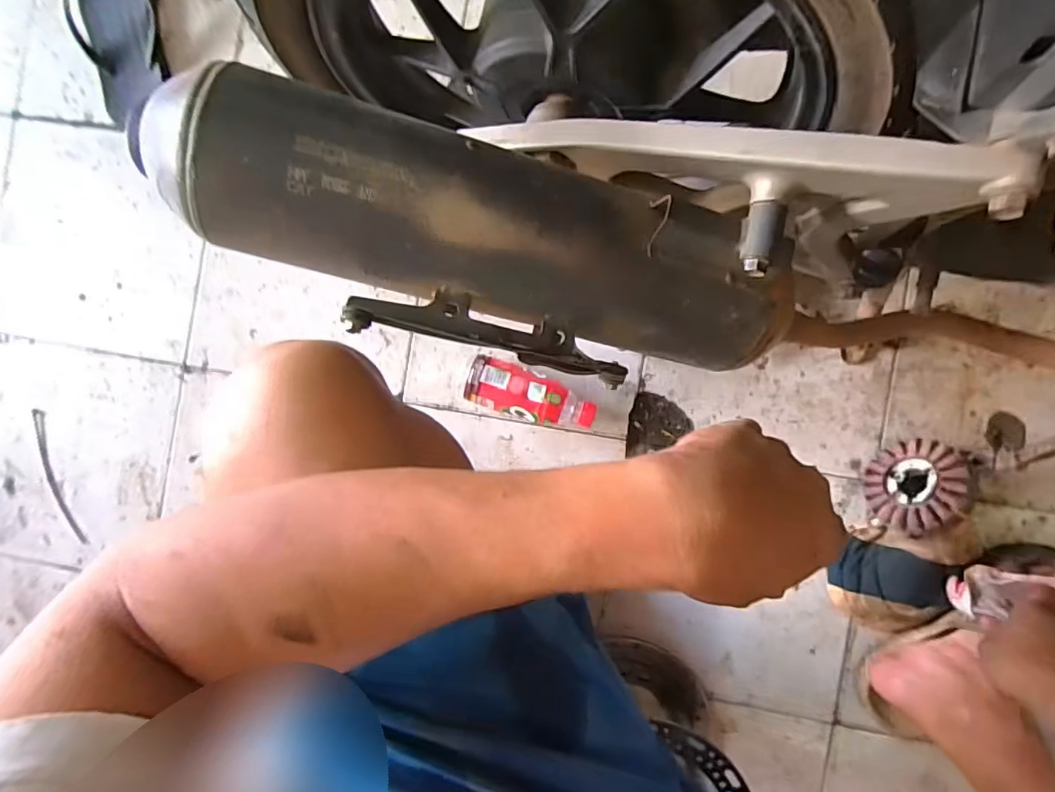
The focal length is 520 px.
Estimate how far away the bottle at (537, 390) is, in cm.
63.4
